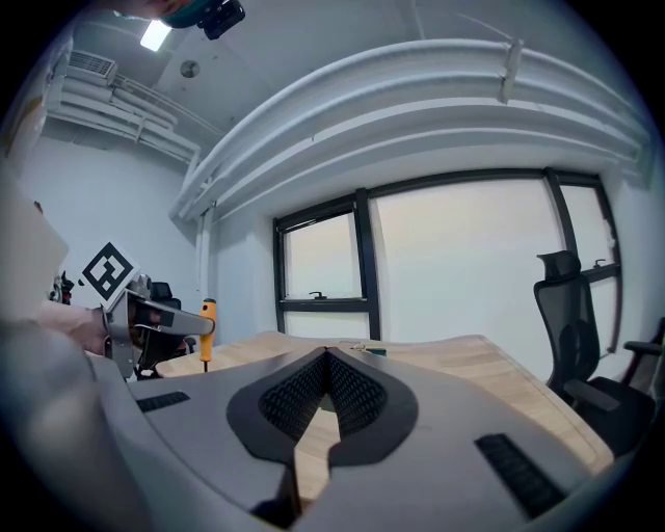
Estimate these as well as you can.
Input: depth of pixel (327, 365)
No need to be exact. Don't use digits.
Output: Ninety-eight millimetres
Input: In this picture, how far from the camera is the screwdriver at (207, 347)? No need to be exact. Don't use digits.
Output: One hundred eighty-three millimetres
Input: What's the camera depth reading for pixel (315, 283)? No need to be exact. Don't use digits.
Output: One thousand three hundred three millimetres
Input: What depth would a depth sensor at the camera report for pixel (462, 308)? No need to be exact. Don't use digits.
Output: Eight hundred thirty-one millimetres
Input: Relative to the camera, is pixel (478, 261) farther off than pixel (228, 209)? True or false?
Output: False
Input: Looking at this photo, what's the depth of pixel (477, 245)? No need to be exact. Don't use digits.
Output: Eight hundred nine millimetres
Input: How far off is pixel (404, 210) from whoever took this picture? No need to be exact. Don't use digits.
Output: One thousand thirty-four millimetres
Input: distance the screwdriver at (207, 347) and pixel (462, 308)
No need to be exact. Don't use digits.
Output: One thousand two hundred thirty millimetres
